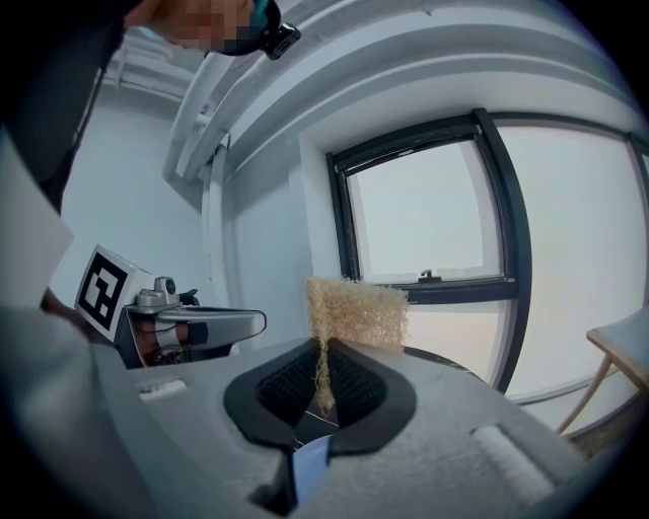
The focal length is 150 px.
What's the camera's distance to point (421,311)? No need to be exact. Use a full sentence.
In this image, the depth of point (421,311) is roughly 73 cm.
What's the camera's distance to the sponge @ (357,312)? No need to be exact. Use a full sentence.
In this image, the depth of the sponge @ (357,312) is roughly 10 cm.
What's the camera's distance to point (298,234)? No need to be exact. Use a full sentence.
In this image, the depth of point (298,234) is roughly 70 cm.
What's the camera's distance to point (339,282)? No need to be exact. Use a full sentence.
In this image, the depth of point (339,282) is roughly 11 cm.
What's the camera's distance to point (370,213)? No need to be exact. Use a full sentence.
In this image, the depth of point (370,213) is roughly 87 cm.
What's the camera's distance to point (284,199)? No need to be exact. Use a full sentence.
In this image, the depth of point (284,199) is roughly 76 cm.
